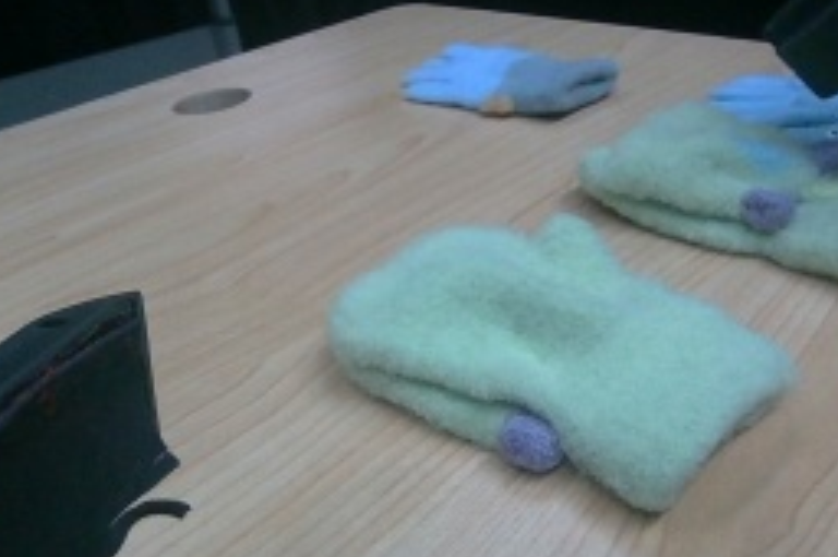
Ranking the objects by how close they appear to the image's bottom edge, closest first, does the pale green fuzzy knitted glove at (499,332) rank above the blue glove at (495,80)?
Answer: yes
If the gripper traveled in a straight line from the camera to each object, which trip would be longer, the blue glove at (495,80) or the pale green fuzzy knitted glove at (499,332)?
Answer: the blue glove
Towing the blue glove at (495,80) and the pale green fuzzy knitted glove at (499,332) away from the lens together, is the pale green fuzzy knitted glove at (499,332) the trailing one?
Answer: yes
